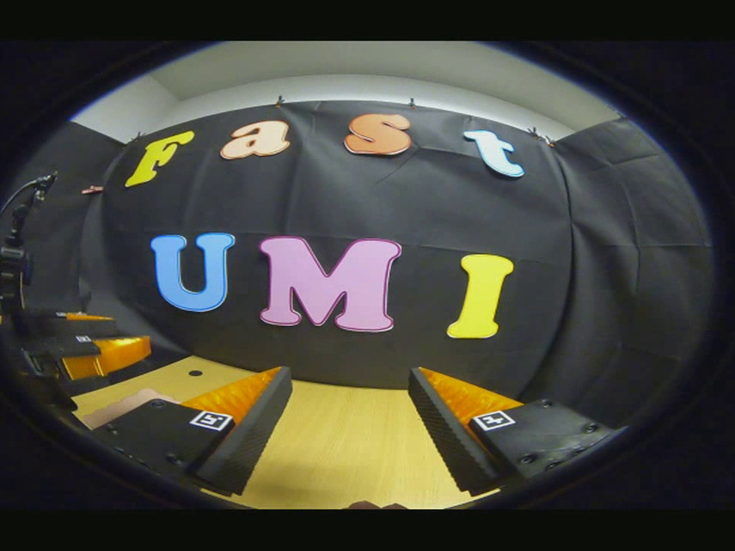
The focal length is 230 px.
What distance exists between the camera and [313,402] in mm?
629

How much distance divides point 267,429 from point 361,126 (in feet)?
2.525

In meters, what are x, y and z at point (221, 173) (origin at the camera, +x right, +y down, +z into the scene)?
(-0.457, -0.396, 0.560)

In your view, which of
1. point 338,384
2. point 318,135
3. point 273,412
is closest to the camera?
point 273,412

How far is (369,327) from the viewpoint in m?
0.631

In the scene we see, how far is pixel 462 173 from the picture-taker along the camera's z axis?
1.876ft

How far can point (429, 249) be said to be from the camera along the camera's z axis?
603 millimetres

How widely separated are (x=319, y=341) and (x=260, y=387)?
0.558 metres

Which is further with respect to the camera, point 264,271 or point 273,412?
point 264,271

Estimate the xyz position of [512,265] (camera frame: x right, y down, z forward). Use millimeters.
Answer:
(452, -44, 606)

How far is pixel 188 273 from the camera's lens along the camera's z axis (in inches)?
23.52

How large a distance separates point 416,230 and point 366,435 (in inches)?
25.14

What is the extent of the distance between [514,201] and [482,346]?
0.539m

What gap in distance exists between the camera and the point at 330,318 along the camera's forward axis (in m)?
0.626

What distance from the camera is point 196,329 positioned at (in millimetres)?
626

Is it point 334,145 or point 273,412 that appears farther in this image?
point 334,145

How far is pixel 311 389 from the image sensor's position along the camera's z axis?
709 mm

